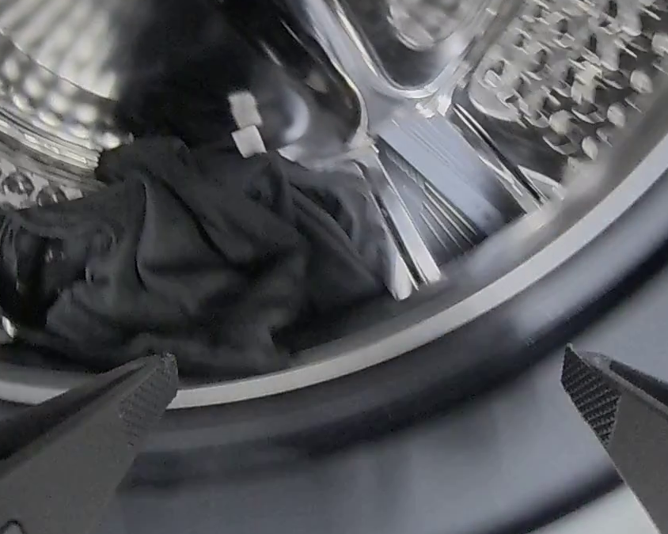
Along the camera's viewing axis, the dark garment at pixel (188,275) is 176 millimeters out.
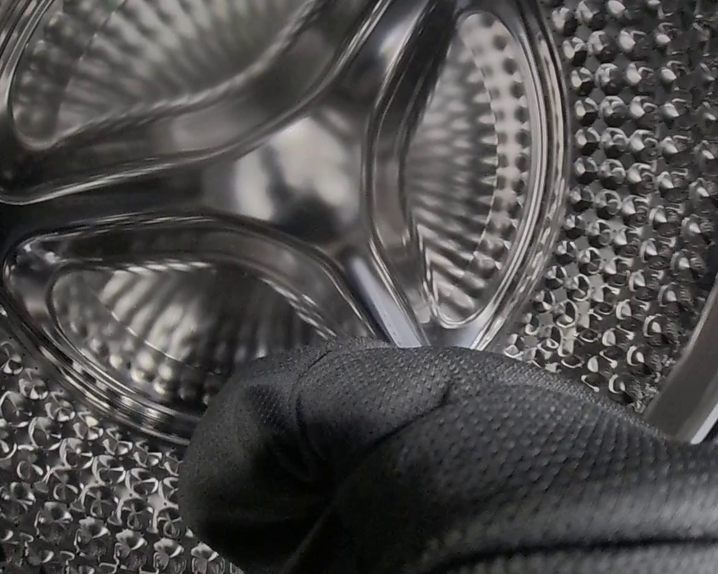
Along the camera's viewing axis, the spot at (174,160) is 189 millimeters out.
